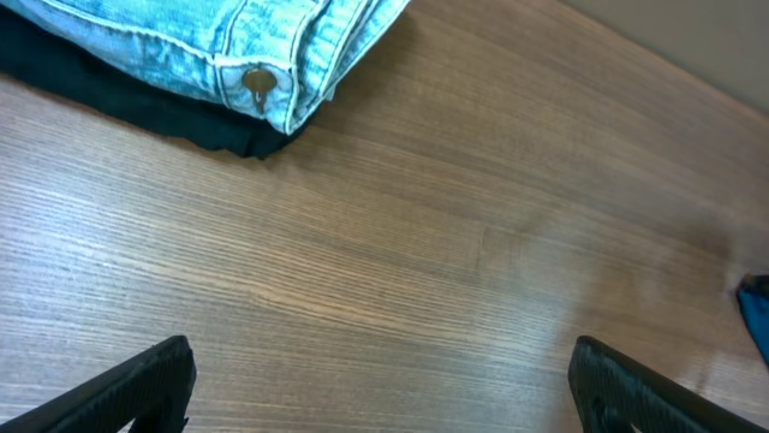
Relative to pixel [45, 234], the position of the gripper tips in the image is lower.
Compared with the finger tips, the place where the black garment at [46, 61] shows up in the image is higher.
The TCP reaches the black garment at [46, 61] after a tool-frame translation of 187 millimetres left, 56 millimetres up and 159 millimetres forward.
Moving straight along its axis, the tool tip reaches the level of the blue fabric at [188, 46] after 138 millimetres.
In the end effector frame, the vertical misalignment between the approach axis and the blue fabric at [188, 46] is 64 millimetres up.
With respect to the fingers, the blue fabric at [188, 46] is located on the left.
